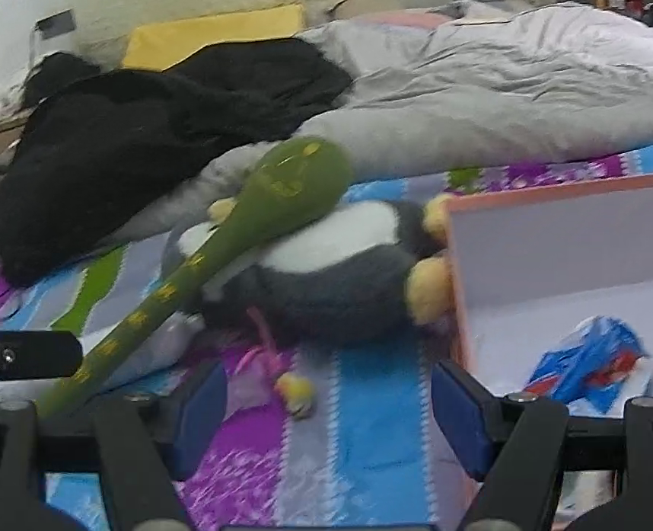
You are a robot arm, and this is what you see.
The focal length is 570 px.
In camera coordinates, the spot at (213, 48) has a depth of 105.4 centimeters.
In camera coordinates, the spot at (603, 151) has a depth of 71.6 centimeters.
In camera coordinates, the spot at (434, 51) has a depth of 113.2 centimeters.
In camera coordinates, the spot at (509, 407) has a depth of 9.5 centimeters.
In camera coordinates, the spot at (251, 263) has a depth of 52.8 centimeters.
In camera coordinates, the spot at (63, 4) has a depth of 188.4 centimeters.
